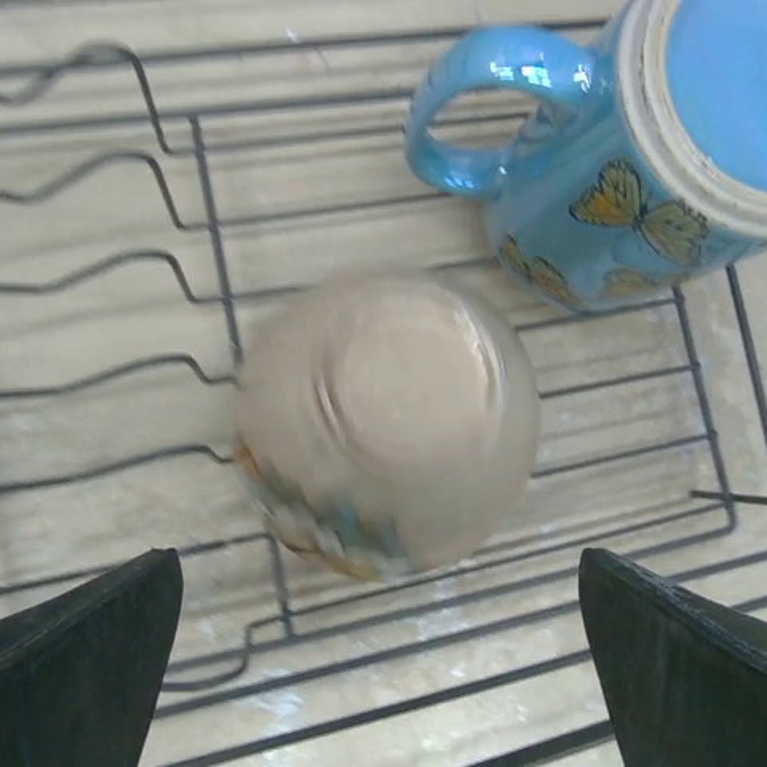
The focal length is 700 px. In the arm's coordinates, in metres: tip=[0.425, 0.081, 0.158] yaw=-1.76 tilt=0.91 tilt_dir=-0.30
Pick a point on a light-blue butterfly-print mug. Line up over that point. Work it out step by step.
Light-blue butterfly-print mug: at (691, 144)
Where the gripper would land: (348, 546)
Error right in the picture ≈ 0.084 m
Error up in the picture ≈ 0.104 m
Picture right, in the arm's axes = (cos(yaw), sin(yaw)) = (cos(-1.76), sin(-1.76)) = (-0.188, -0.982)
Picture up, in the arm's axes = (-sin(yaw), cos(yaw)) = (0.982, -0.188)
Move = error right · picture right + error up · picture up = 0.084 · (-0.188, -0.982) + 0.104 · (0.982, -0.188) = (0.086, -0.102) m
Target = tip + move = (0.425, 0.081) + (0.086, -0.102) = (0.511, -0.021) m
Distance to move = √(0.086² + (-0.102)²) = 0.133 m
Lined up before moving (within 0.02 m)? 0.133 ≥ 0.02, so no
